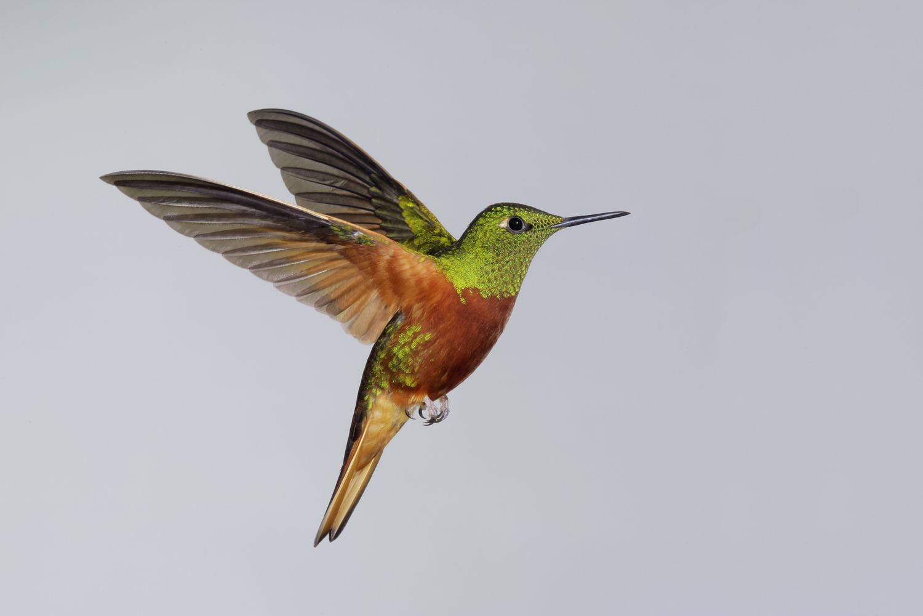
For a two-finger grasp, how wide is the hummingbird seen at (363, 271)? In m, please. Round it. Close to 0.10 m.
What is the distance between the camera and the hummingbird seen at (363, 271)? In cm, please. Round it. The camera is 33 cm from the hummingbird seen at (363, 271).
